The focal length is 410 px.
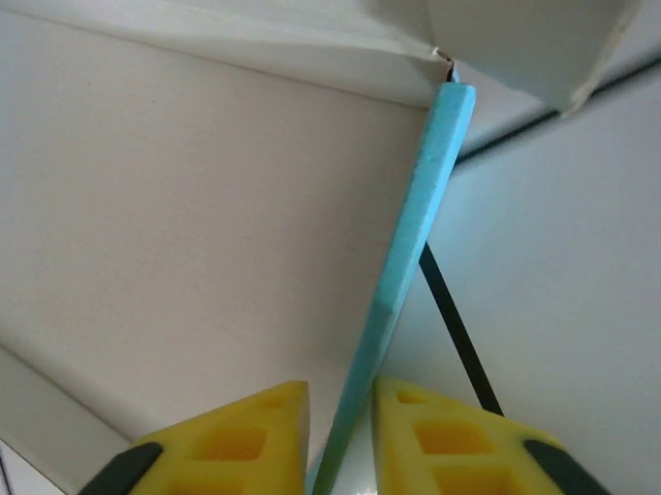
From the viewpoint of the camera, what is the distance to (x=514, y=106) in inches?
3.52

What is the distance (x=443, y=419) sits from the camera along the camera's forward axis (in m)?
0.07

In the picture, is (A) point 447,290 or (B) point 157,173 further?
(B) point 157,173

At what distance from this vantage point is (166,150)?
0.422 ft

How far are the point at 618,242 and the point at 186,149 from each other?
116mm

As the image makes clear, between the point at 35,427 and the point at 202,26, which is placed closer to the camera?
the point at 202,26

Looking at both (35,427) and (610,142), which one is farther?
(35,427)

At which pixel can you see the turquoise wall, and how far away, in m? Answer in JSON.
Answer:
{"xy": [413, 228], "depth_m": 0.076}

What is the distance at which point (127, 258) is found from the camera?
0.14 metres

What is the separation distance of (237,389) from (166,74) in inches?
3.94

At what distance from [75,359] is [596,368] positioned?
0.543 feet

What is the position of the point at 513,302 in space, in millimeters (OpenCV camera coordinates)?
(41, 11, 92)

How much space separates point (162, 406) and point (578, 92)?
0.14 meters

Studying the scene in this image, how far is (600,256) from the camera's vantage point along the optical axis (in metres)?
0.09

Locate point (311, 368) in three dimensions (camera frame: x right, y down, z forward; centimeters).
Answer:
(-0.5, 3.2, 11.2)

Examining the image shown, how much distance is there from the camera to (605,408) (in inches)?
3.37

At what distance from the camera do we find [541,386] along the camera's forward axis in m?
0.09

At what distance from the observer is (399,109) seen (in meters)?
0.10
